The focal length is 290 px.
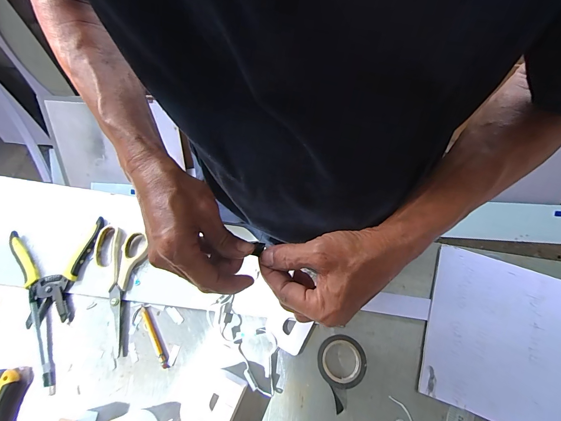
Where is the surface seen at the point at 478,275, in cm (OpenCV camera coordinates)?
(28.0, 9.2, 41.8)

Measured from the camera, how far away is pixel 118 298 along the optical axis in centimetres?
42.7

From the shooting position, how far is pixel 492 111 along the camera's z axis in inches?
11.16

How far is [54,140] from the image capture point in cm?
124.8

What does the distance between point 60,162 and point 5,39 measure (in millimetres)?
483

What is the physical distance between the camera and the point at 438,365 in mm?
369

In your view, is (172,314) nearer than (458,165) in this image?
No

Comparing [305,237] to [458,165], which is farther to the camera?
[305,237]

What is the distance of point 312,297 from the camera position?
24.8cm

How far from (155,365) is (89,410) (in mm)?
94

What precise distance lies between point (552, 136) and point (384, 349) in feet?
0.971

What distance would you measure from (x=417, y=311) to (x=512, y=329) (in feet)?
0.373

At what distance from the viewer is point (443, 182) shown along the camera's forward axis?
26.2 centimetres

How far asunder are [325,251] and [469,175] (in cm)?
14.4

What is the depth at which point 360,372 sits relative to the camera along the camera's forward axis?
36.4cm

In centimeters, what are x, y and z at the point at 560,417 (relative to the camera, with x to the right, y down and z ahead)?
(31.7, 23.4, 33.4)

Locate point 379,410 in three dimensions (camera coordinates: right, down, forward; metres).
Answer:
(0.120, 0.244, 0.360)

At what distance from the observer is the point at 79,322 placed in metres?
0.423

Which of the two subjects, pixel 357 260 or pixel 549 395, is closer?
pixel 357 260

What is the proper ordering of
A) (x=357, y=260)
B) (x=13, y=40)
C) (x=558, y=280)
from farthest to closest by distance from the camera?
(x=13, y=40) → (x=558, y=280) → (x=357, y=260)

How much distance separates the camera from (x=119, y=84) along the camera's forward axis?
28.8cm

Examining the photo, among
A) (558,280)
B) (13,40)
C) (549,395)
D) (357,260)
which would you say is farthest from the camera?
(13,40)

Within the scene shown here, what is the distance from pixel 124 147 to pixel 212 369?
0.301 meters
